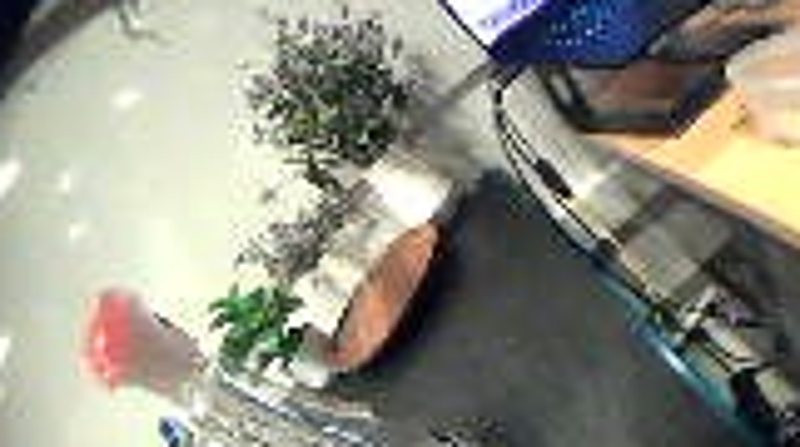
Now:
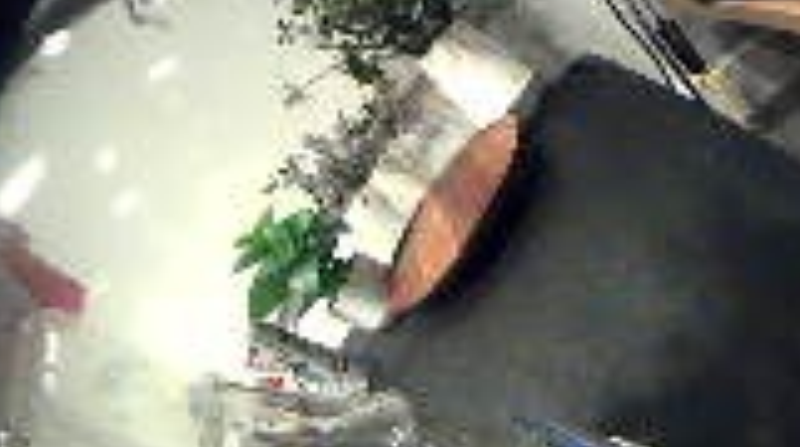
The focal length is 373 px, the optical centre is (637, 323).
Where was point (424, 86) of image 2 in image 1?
[366, 190]
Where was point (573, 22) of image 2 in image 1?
[487, 139]
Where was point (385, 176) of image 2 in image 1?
[332, 260]
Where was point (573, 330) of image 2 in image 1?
[461, 386]
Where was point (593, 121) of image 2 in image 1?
[489, 234]
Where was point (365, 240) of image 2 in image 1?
[314, 313]
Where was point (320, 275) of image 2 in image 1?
[279, 339]
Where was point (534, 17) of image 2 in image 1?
[455, 133]
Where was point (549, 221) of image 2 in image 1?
[453, 310]
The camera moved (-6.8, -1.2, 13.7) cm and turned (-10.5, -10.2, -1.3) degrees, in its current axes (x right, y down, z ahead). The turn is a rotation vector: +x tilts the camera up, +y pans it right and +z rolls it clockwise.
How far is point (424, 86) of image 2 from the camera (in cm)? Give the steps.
Match in image 1: (366, 190)
Lens distortion: too large to triangulate
Depth ≈ 45.3 cm
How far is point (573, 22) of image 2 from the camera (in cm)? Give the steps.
Match in image 1: (487, 139)
Lens distortion: too large to triangulate
Depth ≈ 47.3 cm
